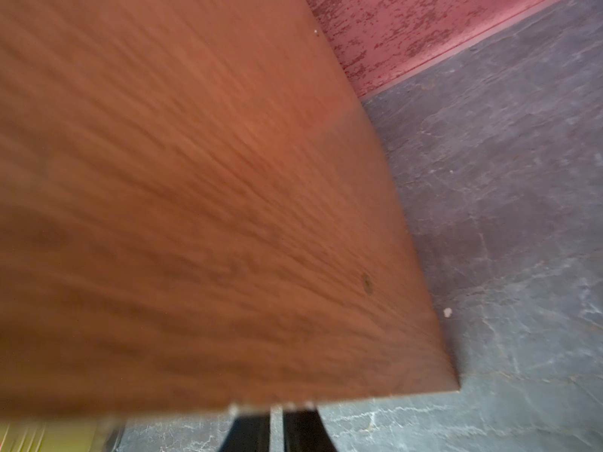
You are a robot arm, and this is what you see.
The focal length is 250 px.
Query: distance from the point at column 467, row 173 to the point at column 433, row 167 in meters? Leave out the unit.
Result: 0.031
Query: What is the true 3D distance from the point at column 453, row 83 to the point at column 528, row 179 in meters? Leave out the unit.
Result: 0.139
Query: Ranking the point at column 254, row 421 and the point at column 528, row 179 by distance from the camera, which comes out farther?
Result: point at column 528, row 179
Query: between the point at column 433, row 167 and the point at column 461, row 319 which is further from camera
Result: point at column 433, row 167
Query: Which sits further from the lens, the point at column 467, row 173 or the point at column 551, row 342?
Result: point at column 467, row 173
